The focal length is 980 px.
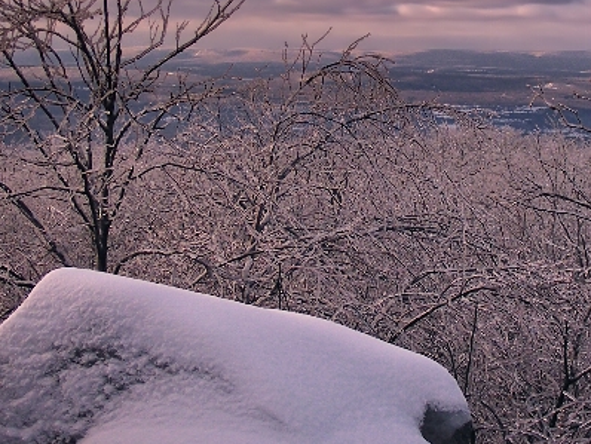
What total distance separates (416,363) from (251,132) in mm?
6493

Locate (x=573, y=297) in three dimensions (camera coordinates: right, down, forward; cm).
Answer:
(236, 64, 830)

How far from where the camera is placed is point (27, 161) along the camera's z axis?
29.6 feet

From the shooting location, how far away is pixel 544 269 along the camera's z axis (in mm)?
8412

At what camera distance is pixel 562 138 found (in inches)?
515

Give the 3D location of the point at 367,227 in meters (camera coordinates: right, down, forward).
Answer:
(0.68, 0.05, 9.20)

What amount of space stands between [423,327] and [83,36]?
14.3 feet

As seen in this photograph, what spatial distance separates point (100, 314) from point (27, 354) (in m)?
0.40

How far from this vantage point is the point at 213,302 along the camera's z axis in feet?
16.6

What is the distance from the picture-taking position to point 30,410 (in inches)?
191

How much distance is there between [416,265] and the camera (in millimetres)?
9650

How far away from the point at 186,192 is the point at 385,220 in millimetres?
3296

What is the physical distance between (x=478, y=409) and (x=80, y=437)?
5.14 metres

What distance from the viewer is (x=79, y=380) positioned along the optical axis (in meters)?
4.82

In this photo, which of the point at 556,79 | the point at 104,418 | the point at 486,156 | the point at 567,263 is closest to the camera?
the point at 104,418

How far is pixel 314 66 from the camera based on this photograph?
427 inches

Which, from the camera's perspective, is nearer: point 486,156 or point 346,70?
point 346,70

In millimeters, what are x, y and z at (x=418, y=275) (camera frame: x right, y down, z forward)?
(1151, 493, 9235)

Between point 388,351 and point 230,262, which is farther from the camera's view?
point 230,262

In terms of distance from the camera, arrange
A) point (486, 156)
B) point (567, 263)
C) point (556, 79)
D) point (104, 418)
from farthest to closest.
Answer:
point (486, 156), point (556, 79), point (567, 263), point (104, 418)

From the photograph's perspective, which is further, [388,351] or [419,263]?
[419,263]

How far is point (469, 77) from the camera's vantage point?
47.1m

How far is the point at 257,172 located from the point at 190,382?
19.8 ft
